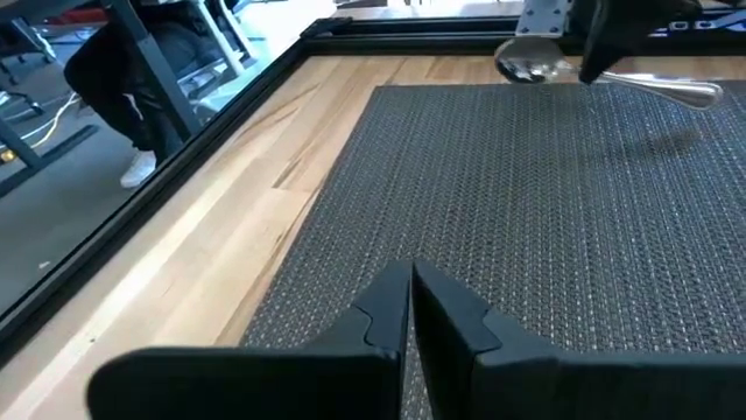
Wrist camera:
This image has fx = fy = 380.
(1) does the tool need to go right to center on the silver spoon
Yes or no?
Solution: Yes
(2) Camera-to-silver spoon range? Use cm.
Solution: 30.9 cm
